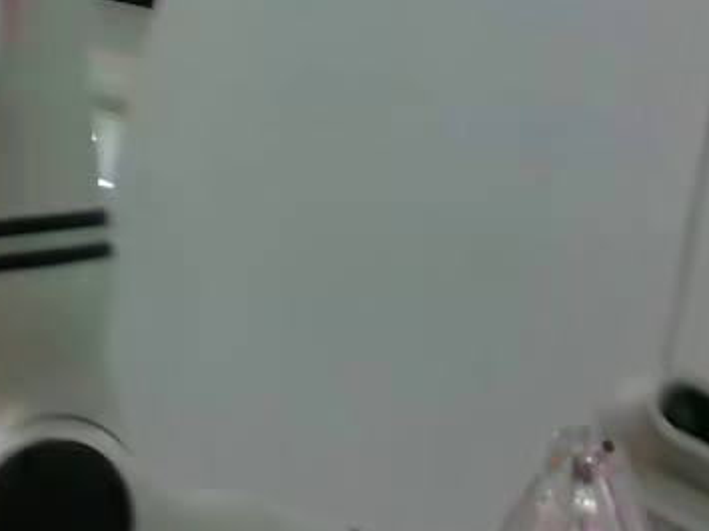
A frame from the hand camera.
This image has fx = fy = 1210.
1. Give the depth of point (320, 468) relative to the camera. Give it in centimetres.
72.2
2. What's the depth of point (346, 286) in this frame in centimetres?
73.6
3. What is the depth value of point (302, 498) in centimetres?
71.9
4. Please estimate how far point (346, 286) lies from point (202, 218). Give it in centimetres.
9.8
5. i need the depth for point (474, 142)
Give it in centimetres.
74.7
